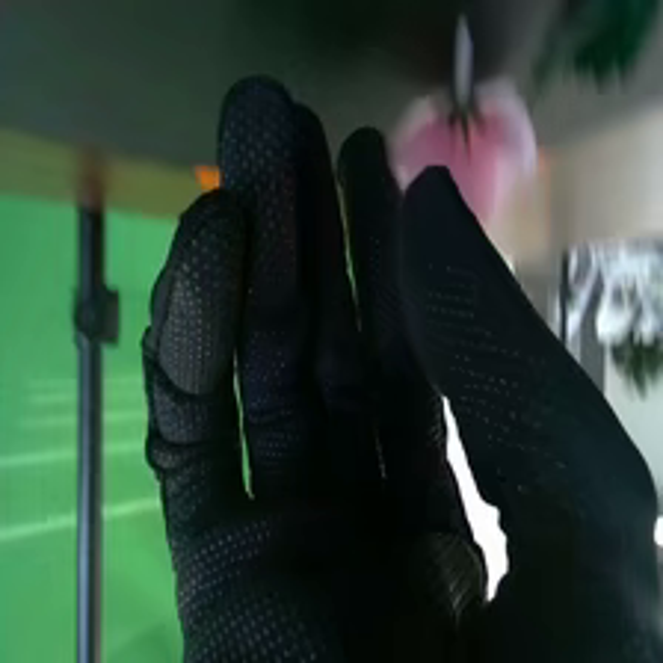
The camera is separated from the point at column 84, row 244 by 12 inches.
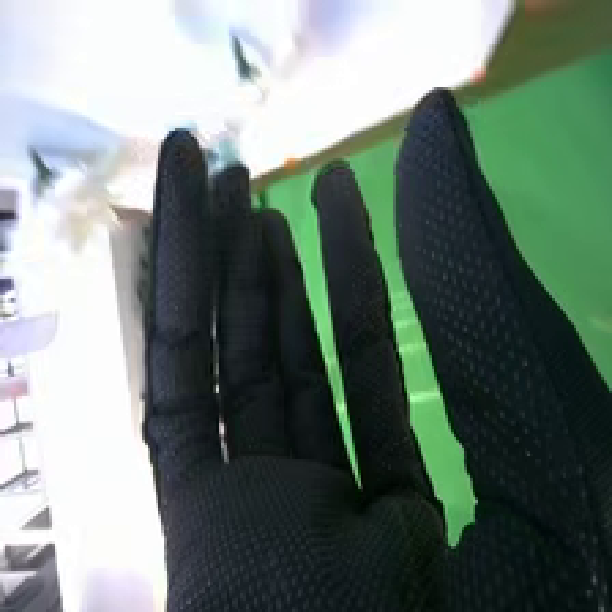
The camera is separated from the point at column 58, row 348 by 106 inches.
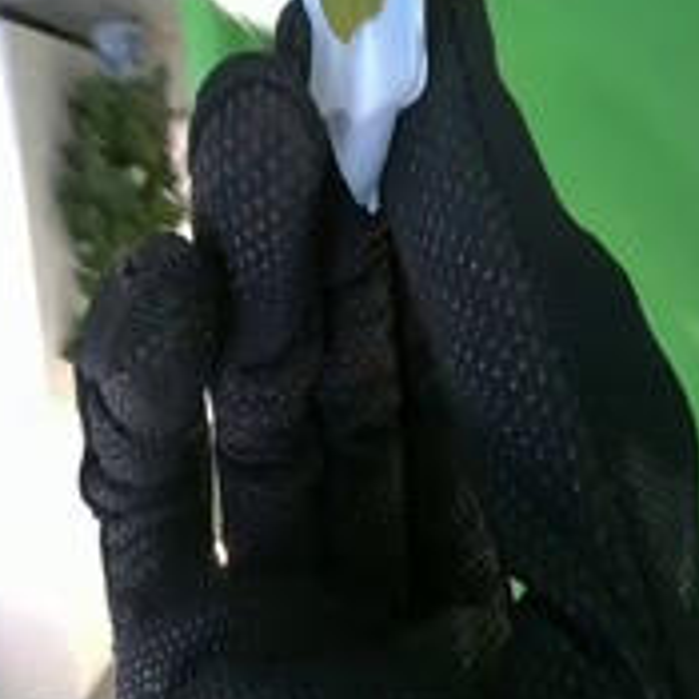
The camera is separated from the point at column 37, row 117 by 95 inches.
